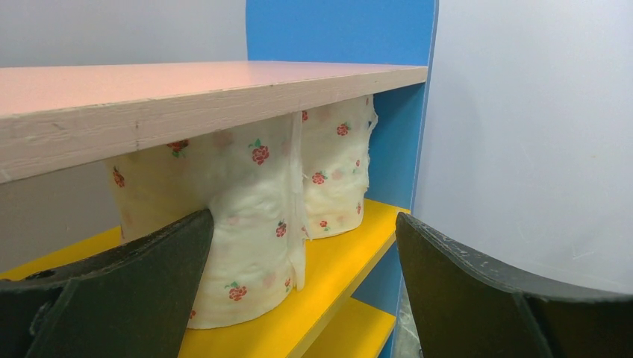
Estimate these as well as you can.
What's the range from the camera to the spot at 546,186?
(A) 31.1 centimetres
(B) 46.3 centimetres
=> B
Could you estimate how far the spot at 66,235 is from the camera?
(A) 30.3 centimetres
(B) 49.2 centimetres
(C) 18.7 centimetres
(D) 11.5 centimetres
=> A
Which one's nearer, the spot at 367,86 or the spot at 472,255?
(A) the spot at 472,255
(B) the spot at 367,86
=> A
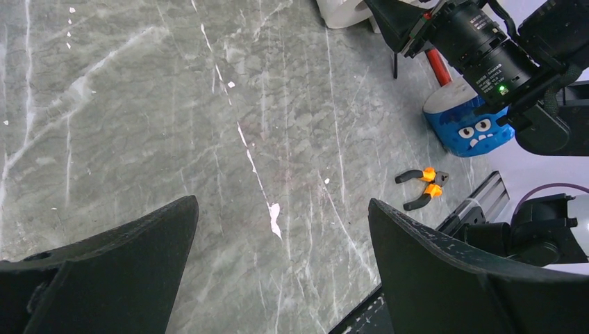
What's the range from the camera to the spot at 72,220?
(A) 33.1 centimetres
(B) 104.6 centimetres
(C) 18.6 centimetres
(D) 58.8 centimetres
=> C
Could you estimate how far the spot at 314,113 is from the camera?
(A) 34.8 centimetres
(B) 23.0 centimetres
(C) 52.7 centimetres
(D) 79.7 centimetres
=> A
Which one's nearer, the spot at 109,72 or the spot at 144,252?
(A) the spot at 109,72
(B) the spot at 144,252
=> B
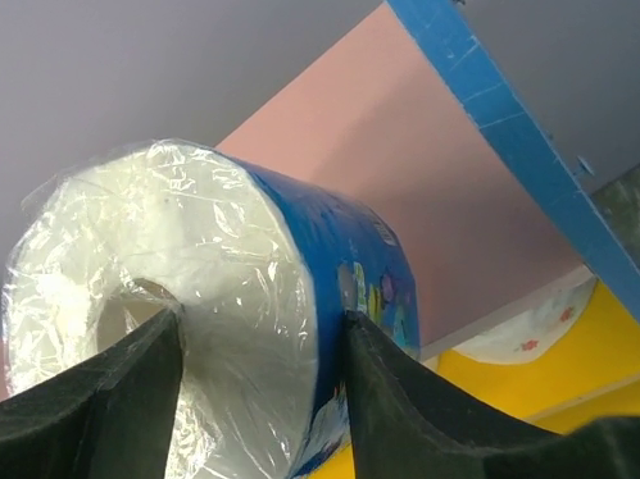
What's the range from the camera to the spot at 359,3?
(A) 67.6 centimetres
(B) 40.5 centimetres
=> B
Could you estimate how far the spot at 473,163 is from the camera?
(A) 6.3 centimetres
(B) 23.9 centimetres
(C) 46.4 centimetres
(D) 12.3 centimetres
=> B
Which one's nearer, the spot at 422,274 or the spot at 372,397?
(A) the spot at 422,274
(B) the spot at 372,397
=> B
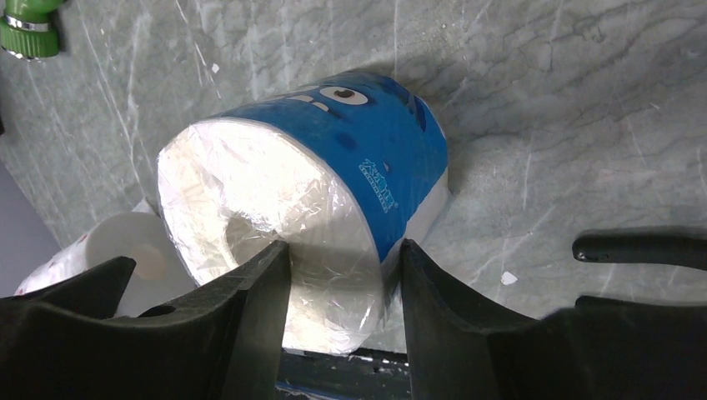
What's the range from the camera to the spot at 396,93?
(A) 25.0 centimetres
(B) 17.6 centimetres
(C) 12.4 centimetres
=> B
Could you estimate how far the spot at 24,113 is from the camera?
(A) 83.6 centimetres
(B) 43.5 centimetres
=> B
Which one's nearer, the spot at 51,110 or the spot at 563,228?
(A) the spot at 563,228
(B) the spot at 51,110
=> A
